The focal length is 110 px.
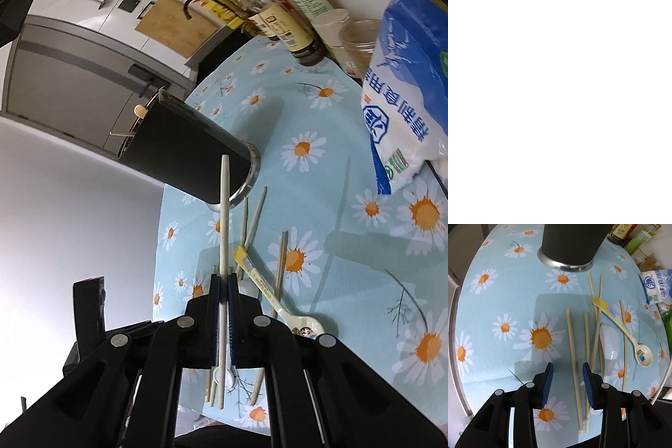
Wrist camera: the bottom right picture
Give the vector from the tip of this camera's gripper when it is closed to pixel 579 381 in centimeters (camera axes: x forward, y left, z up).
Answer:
(0.3, -1.5, -2.2)

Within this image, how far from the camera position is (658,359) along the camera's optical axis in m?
0.166

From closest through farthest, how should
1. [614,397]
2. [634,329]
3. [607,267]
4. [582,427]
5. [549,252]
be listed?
[614,397]
[582,427]
[549,252]
[634,329]
[607,267]

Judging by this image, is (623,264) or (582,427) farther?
(623,264)

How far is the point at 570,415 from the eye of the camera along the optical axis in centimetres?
11.9

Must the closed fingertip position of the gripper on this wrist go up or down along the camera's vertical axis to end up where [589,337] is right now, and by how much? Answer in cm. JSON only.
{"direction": "up", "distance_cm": 3.7}

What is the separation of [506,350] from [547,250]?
0.173 meters

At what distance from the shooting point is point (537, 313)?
141 mm

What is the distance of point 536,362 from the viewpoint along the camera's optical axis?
128 millimetres

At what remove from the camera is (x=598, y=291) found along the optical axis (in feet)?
0.546

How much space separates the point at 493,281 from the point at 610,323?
0.211 meters

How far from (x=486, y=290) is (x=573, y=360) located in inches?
7.01

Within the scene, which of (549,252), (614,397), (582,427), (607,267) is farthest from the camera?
(607,267)

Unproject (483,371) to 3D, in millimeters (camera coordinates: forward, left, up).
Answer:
(113, 107, -47)

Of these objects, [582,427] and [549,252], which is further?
[549,252]

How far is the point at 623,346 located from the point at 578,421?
0.139 metres

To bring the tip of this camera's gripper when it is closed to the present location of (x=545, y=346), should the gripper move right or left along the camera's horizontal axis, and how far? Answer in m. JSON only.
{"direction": "left", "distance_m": 0.030}

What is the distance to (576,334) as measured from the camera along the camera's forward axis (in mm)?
144

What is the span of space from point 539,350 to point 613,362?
9.9cm

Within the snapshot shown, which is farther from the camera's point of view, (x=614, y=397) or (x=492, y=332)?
(x=492, y=332)

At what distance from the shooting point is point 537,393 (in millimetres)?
75

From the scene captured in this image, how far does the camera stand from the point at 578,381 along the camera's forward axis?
0.131m

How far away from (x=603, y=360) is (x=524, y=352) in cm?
10.8

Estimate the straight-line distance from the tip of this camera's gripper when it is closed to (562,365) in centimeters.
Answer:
0.9

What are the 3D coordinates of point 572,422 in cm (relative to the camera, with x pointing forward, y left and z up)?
(11.7, -1.5, -12.7)

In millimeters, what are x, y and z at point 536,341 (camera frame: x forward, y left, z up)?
(134, 30, -6)

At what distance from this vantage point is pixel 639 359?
0.152 metres
